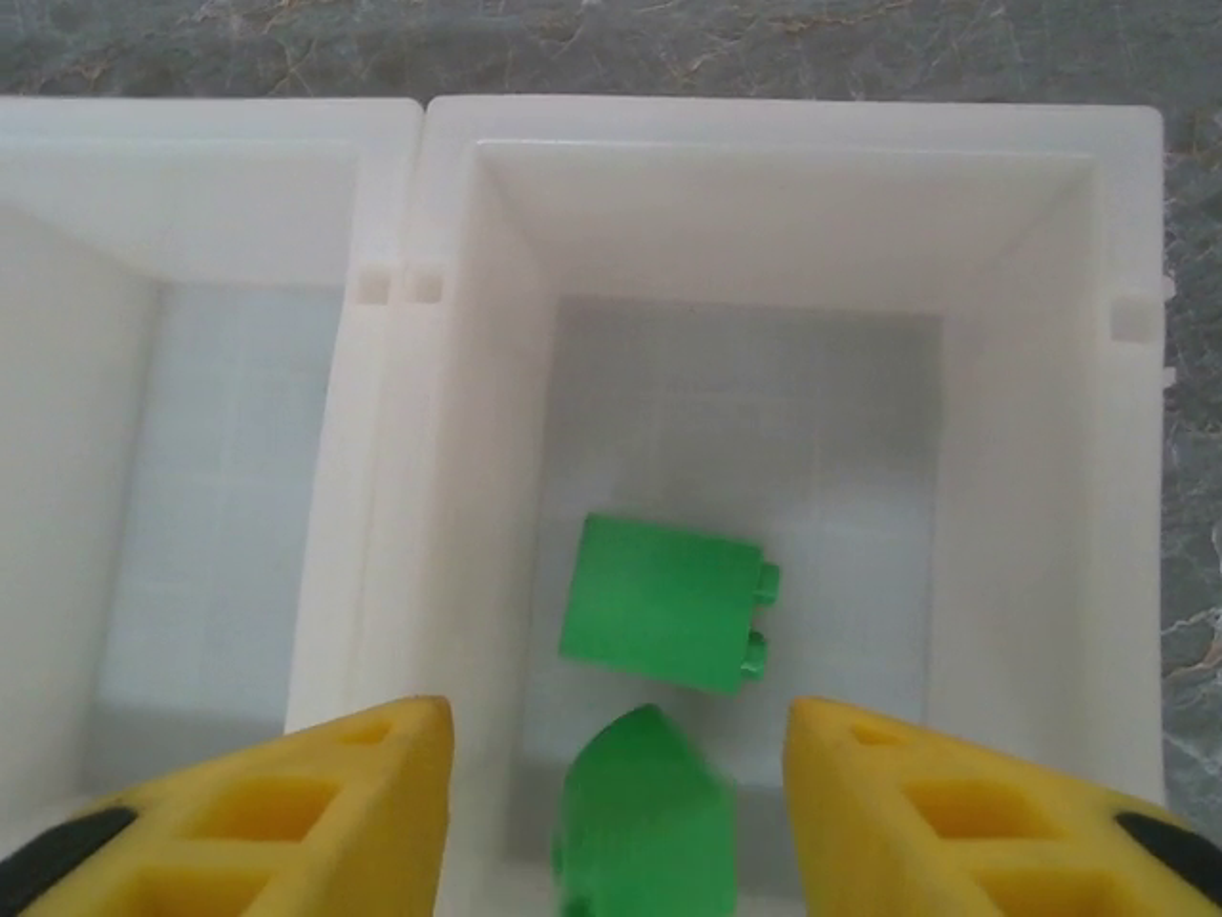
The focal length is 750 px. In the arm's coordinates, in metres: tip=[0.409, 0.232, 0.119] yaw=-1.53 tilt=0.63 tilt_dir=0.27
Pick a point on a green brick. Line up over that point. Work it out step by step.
Green brick: pixel (663, 600)
Spot straight below the gripper: (670, 668)
Error right in the image ≈ -0.001 m
Error up in the image ≈ 0.014 m
Image right, in the arm's axes = (cos(yaw), sin(yaw)) = (cos(-1.53), sin(-1.53)) = (0.041, -0.999)
Image up, in the arm's axes = (-sin(yaw), cos(yaw)) = (0.999, 0.041)
Move = error right * image right + error up * image up = -0.001 * (0.041, -0.999) + 0.014 * (0.999, 0.041) = (0.014, 0.002) m
New position = tip + move = (0.409, 0.232) + (0.014, 0.002) = (0.423, 0.234) m
Length of the move = sqrt(0.014^2 + 0.002^2) = 0.014 m
Lined up before the move (within 0.02 m)? 0.014 < 0.02, so yes
